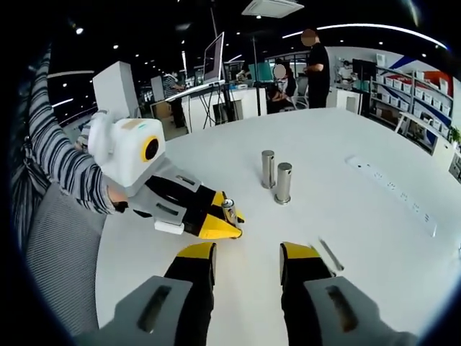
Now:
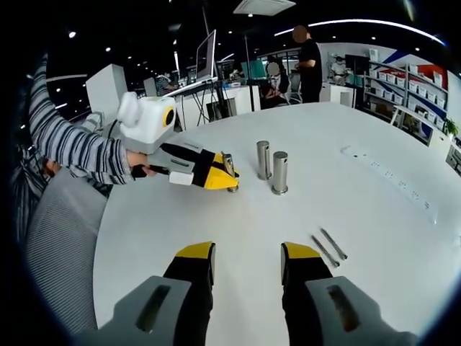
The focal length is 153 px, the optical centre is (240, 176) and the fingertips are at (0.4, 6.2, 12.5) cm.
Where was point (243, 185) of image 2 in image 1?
[246, 194]
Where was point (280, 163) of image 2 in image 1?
[284, 174]
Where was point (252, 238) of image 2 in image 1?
[253, 245]
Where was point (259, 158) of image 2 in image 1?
[264, 167]
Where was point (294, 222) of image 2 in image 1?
[295, 231]
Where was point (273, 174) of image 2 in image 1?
[277, 184]
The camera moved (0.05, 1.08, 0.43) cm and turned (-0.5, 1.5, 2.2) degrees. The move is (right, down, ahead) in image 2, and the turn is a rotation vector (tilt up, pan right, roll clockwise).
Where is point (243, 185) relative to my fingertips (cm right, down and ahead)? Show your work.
Match in image 1: (246, 194)
Lens distortion: small
Corrected for the turn = (246, 194) rotated by (0.5, -1.5, -2.2) degrees = (243, 192)
Disparity in y = 192 - 185 = 7 px, too small to triangulate
Depth ~ 25.8 cm
Right of the camera = (x - centre x) * depth / focal length = (243 - 240) * 25.8 / 153 = 0.5 cm
Down from the camera = (y - centre y) * depth / focal length = (185 - 176) * 25.8 / 153 = 1.5 cm
From the fingertips = (right, down, depth) - fingertips = (0.5, 1.5, 25.8) - (0.4, 6.2, 12.5) = (0.1, -4.7, 13.3) cm
Between the fingers? no
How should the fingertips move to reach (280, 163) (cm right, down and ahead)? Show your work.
Match in image 1: (284, 174)
Lens distortion: small
Corrected for the turn = (284, 174) rotated by (0.5, -1.5, -2.2) degrees = (280, 171)
Disparity in y = 171 - 163 = 8 px, too small to triangulate
Depth ~ 19.6 cm
Right of the camera ~ 5.3 cm
Down from the camera ~ -1.8 cm
From the fingertips = (right, down, depth) - fingertips = (5.3, -1.8, 19.6) - (0.4, 6.2, 12.5) = (4.9, -8.0, 7.1) cm
Between the fingers? no
